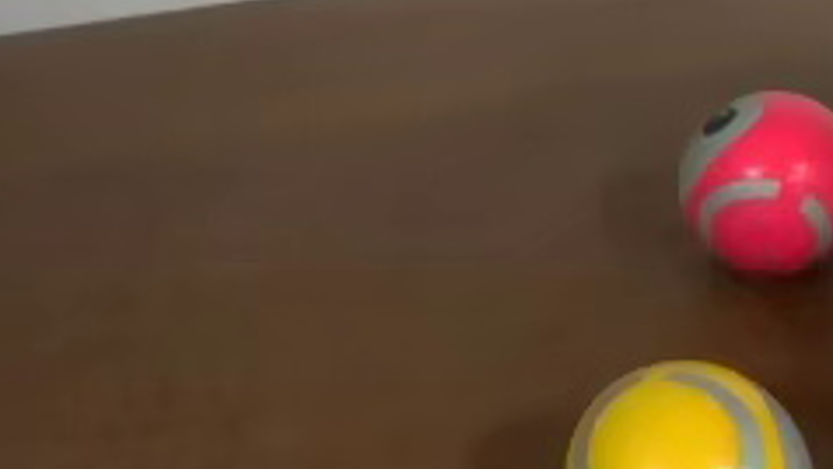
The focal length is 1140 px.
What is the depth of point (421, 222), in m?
0.429
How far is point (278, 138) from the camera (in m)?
0.497
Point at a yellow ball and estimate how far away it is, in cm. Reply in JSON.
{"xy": [687, 453], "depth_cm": 25.0}
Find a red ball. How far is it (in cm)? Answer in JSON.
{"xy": [768, 173], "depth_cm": 34.9}
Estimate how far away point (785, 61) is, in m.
0.495
